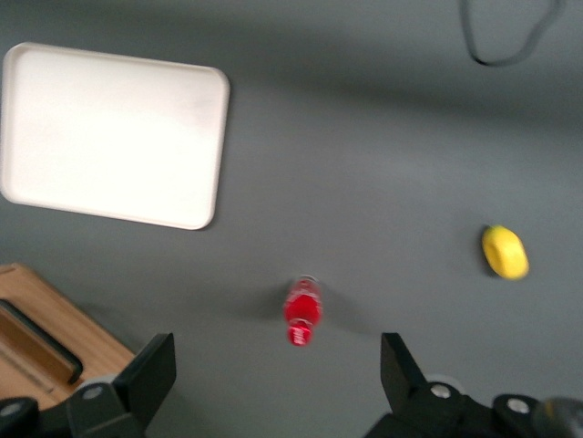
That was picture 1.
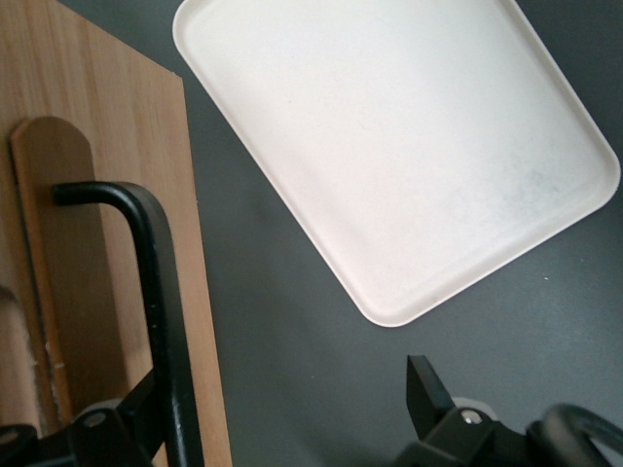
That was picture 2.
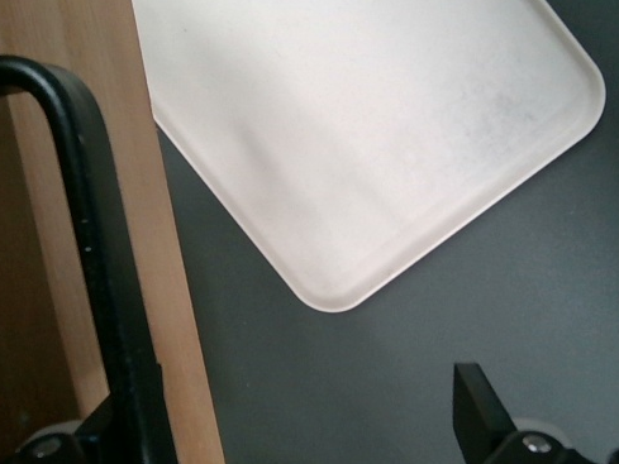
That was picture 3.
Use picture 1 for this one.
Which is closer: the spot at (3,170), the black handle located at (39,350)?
The black handle located at (39,350).

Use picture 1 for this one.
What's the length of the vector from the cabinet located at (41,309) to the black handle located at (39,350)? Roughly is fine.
Approximately 92 mm.

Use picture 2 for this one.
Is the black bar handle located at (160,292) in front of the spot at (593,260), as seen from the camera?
Yes.

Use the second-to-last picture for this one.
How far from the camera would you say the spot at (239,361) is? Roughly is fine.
Approximately 423 mm.

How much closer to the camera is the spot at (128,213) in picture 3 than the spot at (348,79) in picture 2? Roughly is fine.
175 mm.

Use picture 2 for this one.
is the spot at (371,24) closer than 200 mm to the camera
No.

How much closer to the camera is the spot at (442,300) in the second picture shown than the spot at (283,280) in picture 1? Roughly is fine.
234 mm.

